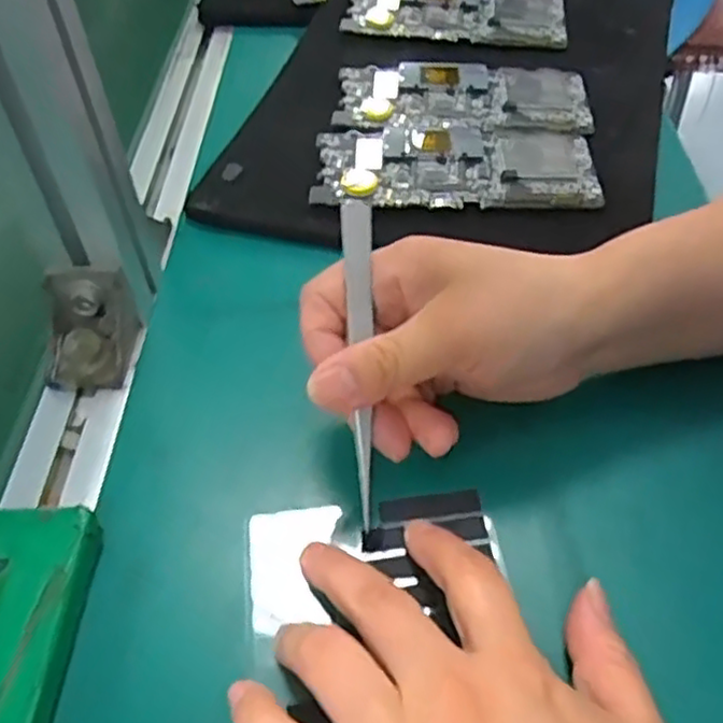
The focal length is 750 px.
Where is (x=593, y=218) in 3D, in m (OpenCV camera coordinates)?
(0.122, -0.075, 0.397)

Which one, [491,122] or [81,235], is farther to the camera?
[491,122]

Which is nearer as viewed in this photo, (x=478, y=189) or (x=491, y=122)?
(x=478, y=189)

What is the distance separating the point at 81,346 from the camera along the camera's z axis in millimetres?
336

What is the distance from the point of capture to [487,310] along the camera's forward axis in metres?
0.272

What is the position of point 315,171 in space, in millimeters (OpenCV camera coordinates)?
(-26, -107, 422)

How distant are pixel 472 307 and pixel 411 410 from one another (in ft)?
0.157

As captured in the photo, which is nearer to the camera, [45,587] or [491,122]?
[45,587]

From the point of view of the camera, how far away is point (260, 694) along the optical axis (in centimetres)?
22.2

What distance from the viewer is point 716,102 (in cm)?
152.6

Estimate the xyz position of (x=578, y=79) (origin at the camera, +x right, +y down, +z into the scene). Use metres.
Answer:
(0.137, -0.179, 0.476)

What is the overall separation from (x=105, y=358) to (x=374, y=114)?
0.224m

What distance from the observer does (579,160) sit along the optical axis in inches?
16.68

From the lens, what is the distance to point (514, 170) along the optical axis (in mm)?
416

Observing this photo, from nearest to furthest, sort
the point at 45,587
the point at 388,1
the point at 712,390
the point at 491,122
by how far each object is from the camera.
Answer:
the point at 45,587 < the point at 712,390 < the point at 491,122 < the point at 388,1

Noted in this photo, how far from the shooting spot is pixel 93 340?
1.110 ft

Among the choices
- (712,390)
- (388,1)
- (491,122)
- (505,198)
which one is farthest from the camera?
(388,1)

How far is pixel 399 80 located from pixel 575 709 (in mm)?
378

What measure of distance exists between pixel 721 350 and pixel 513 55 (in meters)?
0.271

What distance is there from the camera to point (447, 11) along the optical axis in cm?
52.9

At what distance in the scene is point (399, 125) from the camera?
447 mm

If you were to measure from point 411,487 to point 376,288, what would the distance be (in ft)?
0.265

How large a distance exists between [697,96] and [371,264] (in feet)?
4.887
